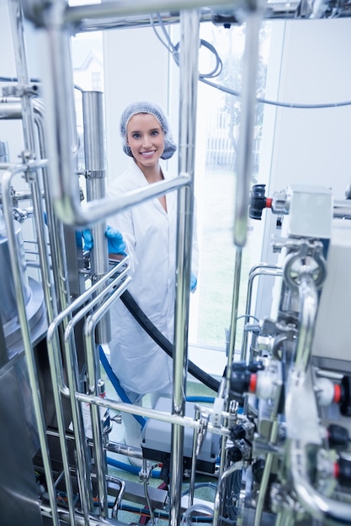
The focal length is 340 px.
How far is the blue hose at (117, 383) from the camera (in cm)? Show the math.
Edge pixels: (99, 352), (144, 427)
Physical span ~ 38.4 cm
Apparent span = sqrt((144 - 99)**2 + (427 - 352)**2) = 87 px
Depth = focal length * physical span / apparent span = 340 * 38.4 / 87 = 150.1 cm
